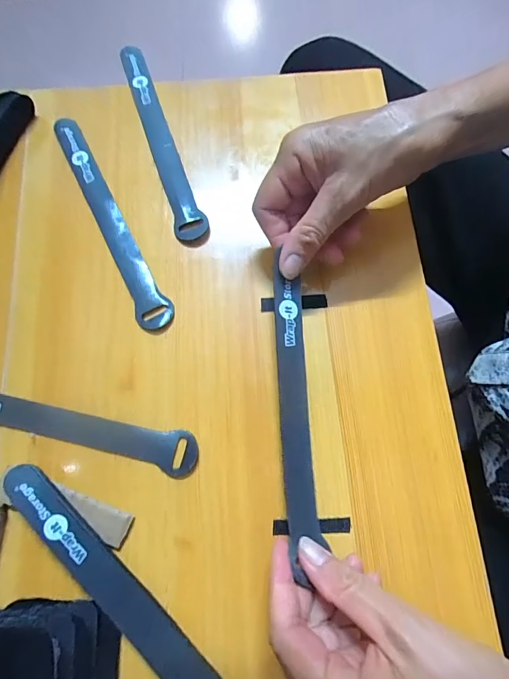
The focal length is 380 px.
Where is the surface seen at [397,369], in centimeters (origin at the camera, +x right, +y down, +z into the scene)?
(10.2, 2.1, 27.0)

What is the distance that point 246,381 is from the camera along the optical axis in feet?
0.836

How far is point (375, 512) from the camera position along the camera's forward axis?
0.778 ft

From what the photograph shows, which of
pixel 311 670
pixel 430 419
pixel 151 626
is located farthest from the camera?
pixel 430 419

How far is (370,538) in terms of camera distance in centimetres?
22.9

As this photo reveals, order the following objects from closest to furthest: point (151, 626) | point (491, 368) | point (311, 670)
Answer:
point (311, 670), point (151, 626), point (491, 368)

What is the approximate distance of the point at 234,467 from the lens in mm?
244

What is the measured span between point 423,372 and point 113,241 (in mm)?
249

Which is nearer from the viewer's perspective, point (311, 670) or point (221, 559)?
point (311, 670)

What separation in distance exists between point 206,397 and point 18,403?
0.127 m

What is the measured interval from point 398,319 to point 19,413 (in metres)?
0.269

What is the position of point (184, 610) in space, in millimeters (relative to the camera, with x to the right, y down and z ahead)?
(-41, 160, 224)

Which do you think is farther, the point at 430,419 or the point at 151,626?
the point at 430,419

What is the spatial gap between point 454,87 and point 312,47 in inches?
8.54

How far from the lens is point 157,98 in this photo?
324mm

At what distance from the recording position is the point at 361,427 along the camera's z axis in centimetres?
25.6

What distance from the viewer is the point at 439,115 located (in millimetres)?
211

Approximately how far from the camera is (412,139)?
0.210 metres

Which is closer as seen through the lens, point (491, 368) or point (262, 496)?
point (262, 496)

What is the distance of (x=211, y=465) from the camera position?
0.244 metres

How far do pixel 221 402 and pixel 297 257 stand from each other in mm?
107

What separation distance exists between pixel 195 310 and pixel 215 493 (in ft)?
0.404

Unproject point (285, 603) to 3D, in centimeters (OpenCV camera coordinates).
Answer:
(1.5, 12.9, 18.6)
